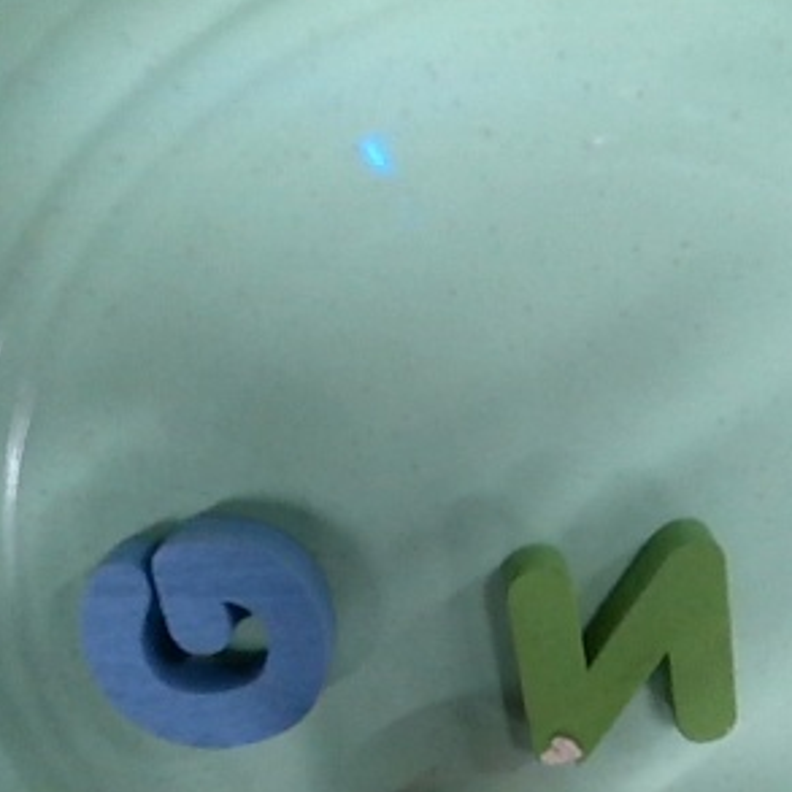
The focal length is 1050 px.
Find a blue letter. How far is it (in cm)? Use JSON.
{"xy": [212, 628], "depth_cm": 13.3}
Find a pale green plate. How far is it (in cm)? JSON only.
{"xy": [760, 206], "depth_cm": 12.6}
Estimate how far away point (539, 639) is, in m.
0.139
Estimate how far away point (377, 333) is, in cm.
12.8
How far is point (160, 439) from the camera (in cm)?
12.9
